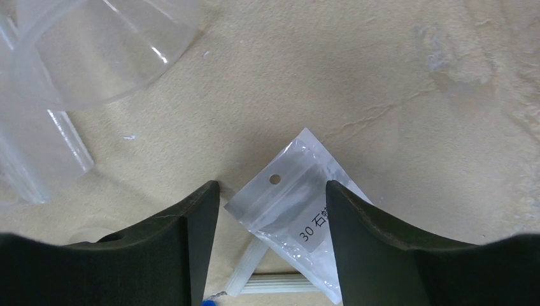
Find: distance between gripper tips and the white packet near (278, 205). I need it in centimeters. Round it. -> approx. 1cm
